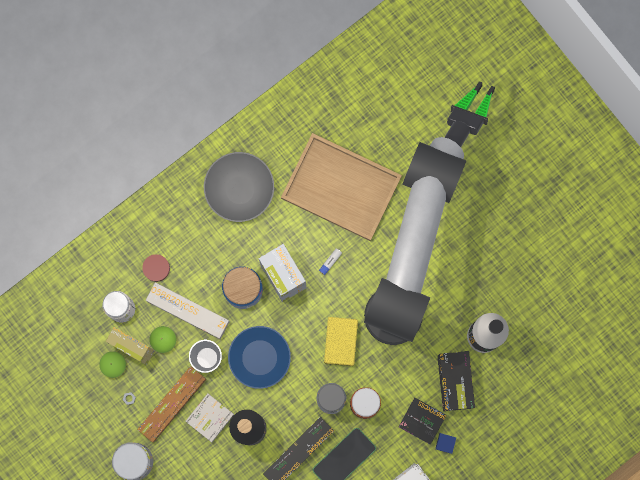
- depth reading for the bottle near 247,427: 3.85m
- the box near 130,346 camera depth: 4.02m
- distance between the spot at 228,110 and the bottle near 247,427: 1.34m
